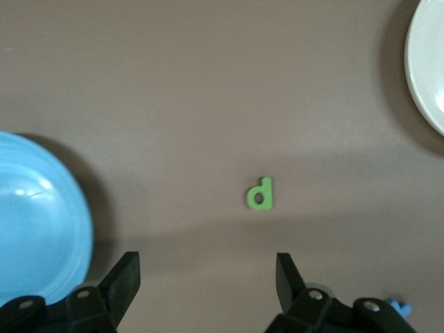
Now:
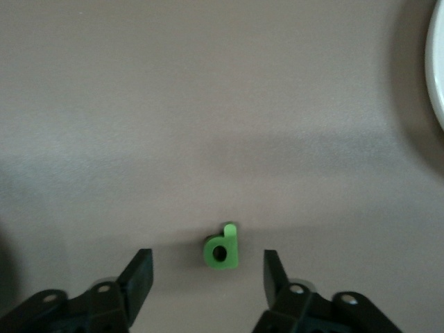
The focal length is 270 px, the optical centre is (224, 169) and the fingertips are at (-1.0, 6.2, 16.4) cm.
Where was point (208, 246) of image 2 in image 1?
[250, 193]
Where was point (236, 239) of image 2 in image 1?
[271, 188]
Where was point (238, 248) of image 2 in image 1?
[272, 194]
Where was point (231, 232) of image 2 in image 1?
[267, 182]
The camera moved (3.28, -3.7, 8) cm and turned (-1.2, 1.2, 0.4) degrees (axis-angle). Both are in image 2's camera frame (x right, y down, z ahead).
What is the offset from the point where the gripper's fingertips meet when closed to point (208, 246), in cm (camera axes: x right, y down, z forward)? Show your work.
Same point in image 1: (250, 193)
Lens distortion: small
Without the rotation = (250, 193) rotated by (1.2, -1.2, -0.4) degrees = (244, 187)
Disparity in y = 187 − 246 = -59 px
Pixels from centre = 187 − 169 = 18 px
Depth = (focal length × move down − pixels from centre × move ahead) / disparity = (270 × (-3.7) − 18 × 8) / (-59) = (-999 − 144) / (-59) = -1143 / (-59) = 19.4 cm
Right of the camera = (x − centre x) × depth / focal length = (208 − 224) × 19.4 / 270 = -1.1 cm
Down from the camera = (y − centre y) × depth / focal length = (246 − 169) × 19.4 / 270 = 5.5 cm
From the fingertips = (right, down, depth) − fingertips = (-1.1, 5.5, 19.4) − (-1.0, 6.2, 16.4) = (-0.1, -0.7, 3.0) cm
If I closed now, would that point be between the fingertips? no
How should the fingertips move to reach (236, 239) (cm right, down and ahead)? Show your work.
Same point in image 1: (271, 188)
Lens distortion: small
Without the rotation = (271, 188) rotated by (1.2, -1.2, -0.4) degrees = (265, 182)
Disparity in y = 182 − 239 = -57 px
Pixels from centre = 182 − 169 = 13 px
Depth = (focal length × move down − pixels from centre × move ahead) / disparity = (270 × (-3.7) − 13 × 8) / (-57) = (-999 − 104) / (-57) = -1103 / (-57) = 19.4 cm
Right of the camera = (x − centre x) × depth / focal length = (236 − 224) × 19.4 / 270 = 0.9 cm
Down from the camera = (y − centre y) × depth / focal length = (239 − 169) × 19.4 / 270 = 5.0 cm
From the fingertips = (right, down, depth) − fingertips = (0.9, 5.0, 19.4) − (-1.0, 6.2, 16.4) = (1.9, -1.2, 3.0) cm
If I closed now, would that point be between the fingertips? no
